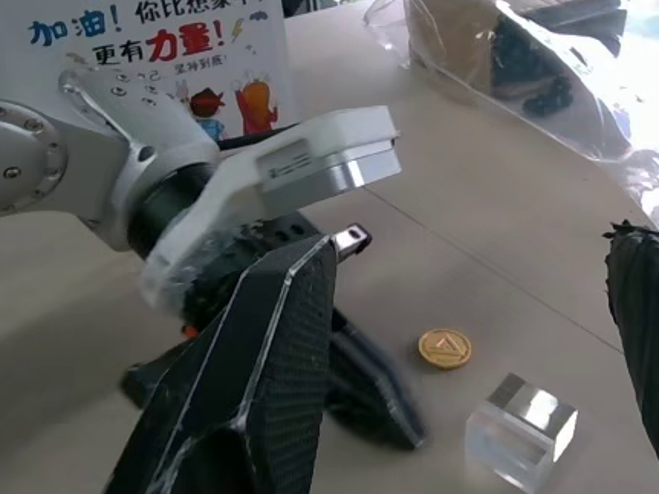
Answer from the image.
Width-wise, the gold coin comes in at 2.2cm.
